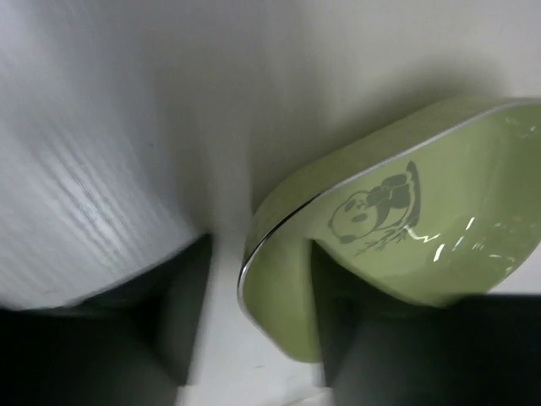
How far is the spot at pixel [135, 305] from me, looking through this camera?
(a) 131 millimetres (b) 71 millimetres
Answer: (b) 71 millimetres
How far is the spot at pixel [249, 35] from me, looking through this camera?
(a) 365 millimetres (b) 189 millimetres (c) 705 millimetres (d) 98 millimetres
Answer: (d) 98 millimetres
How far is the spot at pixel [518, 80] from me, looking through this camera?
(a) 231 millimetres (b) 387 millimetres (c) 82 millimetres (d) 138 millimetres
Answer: (d) 138 millimetres
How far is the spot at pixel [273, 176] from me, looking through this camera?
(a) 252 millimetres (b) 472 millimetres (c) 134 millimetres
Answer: (c) 134 millimetres
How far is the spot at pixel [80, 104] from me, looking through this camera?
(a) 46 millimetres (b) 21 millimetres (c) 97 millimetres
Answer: (c) 97 millimetres
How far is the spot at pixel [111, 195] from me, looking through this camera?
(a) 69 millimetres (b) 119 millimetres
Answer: (b) 119 millimetres
